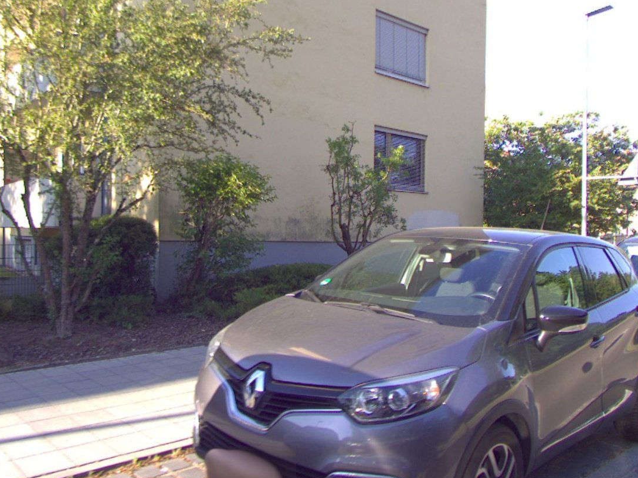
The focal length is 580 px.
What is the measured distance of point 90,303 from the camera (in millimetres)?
7972

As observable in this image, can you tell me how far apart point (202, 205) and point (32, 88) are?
3780mm

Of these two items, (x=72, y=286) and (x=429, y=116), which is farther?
(x=429, y=116)

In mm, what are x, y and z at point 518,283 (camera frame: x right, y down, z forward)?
(1096, 237, 3387)

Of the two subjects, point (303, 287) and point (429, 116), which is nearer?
point (303, 287)

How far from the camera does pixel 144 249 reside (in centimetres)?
887

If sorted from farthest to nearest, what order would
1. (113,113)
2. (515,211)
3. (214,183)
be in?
1. (515,211)
2. (214,183)
3. (113,113)

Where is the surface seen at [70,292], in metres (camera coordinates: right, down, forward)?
(-3.57, 0.74, 8.02)

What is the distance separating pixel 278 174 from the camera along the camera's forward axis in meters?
12.3

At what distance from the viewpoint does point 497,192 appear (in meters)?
19.0

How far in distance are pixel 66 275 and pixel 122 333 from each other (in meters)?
1.02

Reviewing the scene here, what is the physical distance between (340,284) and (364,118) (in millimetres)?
10647

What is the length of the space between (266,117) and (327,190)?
227cm

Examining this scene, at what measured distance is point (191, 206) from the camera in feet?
30.9

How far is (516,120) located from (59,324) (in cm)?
4181

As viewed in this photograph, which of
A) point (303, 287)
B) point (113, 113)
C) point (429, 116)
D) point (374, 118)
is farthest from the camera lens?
point (429, 116)

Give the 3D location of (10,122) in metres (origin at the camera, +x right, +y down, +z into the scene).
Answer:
(-3.34, -1.22, 5.98)

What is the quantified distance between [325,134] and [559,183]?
6.61 m

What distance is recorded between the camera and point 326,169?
12.5m

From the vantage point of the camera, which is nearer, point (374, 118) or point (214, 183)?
point (214, 183)

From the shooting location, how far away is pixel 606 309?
4.07 m

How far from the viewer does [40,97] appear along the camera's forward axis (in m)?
6.08

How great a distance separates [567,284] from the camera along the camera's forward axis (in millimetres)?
4126
